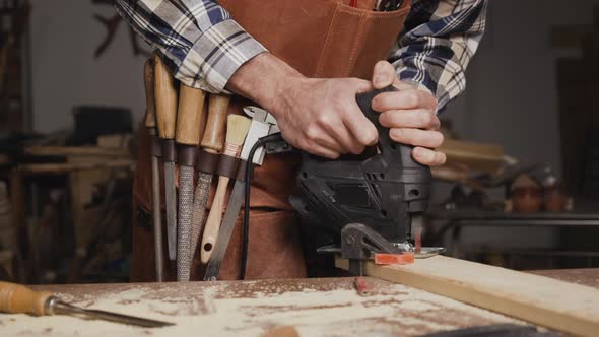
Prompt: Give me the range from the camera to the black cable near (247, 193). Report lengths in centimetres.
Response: 131.3 cm

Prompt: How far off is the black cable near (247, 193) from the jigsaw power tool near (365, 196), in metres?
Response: 0.154 m

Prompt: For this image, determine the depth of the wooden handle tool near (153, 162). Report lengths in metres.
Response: 1.358 m

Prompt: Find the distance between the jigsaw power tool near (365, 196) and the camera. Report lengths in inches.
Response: 49.1 in

